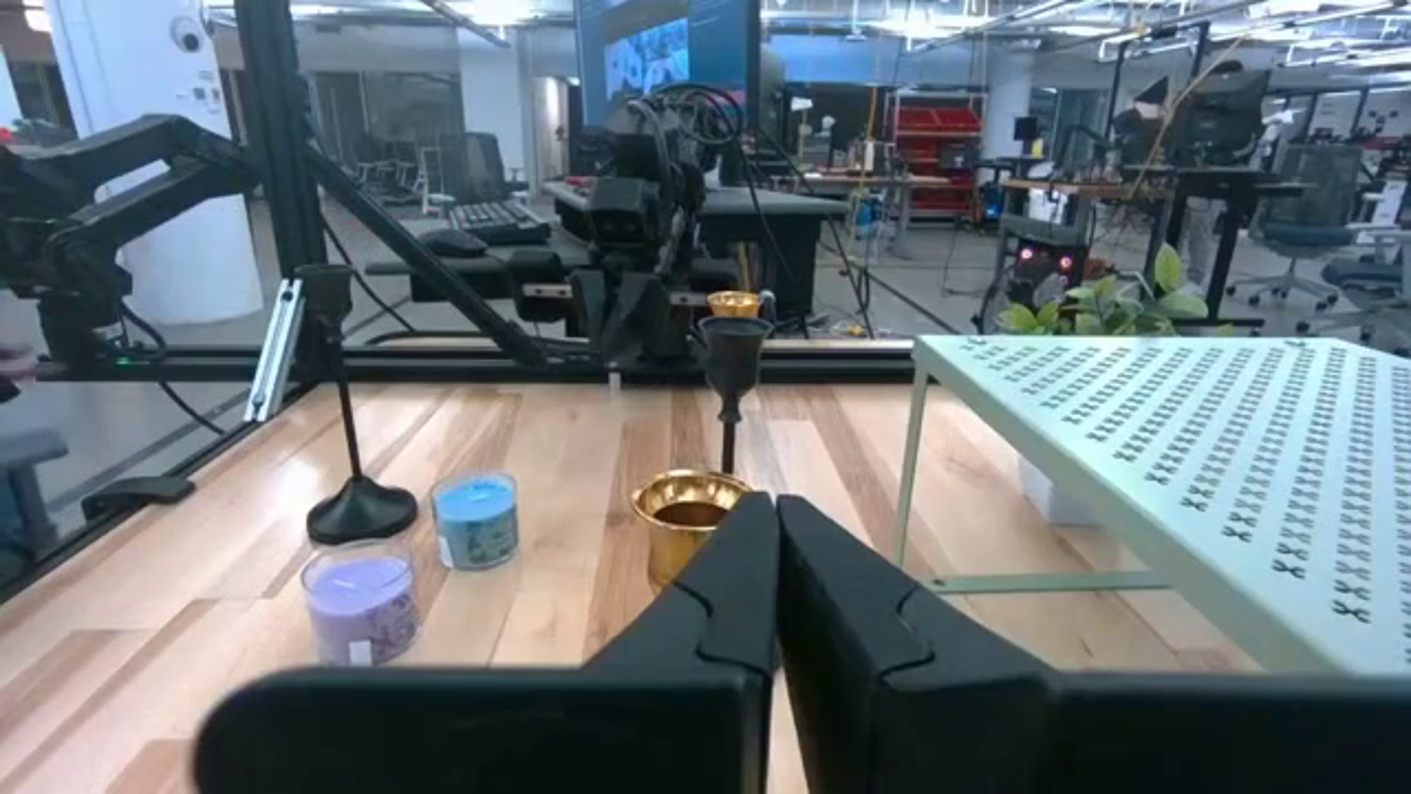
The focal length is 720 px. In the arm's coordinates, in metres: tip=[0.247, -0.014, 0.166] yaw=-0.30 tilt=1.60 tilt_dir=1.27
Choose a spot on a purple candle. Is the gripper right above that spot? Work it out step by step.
Purple candle: pixel (360, 581)
Where the gripper would land: below the picture
Error right in the picture ≈ -0.179 m
Error up in the picture ≈ 0.206 m
Picture right, in the arm's axes = (cos(yaw), sin(yaw)) = (cos(-0.30), sin(-0.30)) = (0.955, -0.296)
Picture up, in the arm's axes = (-sin(yaw), cos(yaw)) = (0.296, 0.955)
Move = error right * picture right + error up * picture up = -0.179 * (0.955, -0.296) + 0.206 * (0.296, 0.955) = (-0.110, 0.250) m
New position = tip + move = (0.247, -0.014) + (-0.110, 0.250) = (0.137, 0.236) m
Length of the move = sqrt((-0.110)^2 + 0.250^2) = 0.273 m
Lined up (within 0.02 m)? 0.273 >= 0.02, so no
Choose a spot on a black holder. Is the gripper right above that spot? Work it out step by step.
Black holder: pixel (737, 334)
Where the gripper would land: below the picture
Error right in the picture ≈ 0.001 m
Error up in the picture ≈ 0.200 m
Picture right, in the arm's axes = (cos(yaw), sin(yaw)) = (cos(-0.30), sin(-0.30)) = (0.955, -0.296)
Picture up, in the arm's axes = (-sin(yaw), cos(yaw)) = (0.296, 0.955)
Move = error right * picture right + error up * picture up = 0.001 * (0.955, -0.296) + 0.200 * (0.296, 0.955) = (0.060, 0.191) m
New position = tip + move = (0.247, -0.014) + (0.060, 0.191) = (0.307, 0.177) m
Length of the move = sqrt(0.060^2 + 0.191^2) = 0.200 m
Lined up (within 0.02 m)? 0.200 >= 0.02, so no
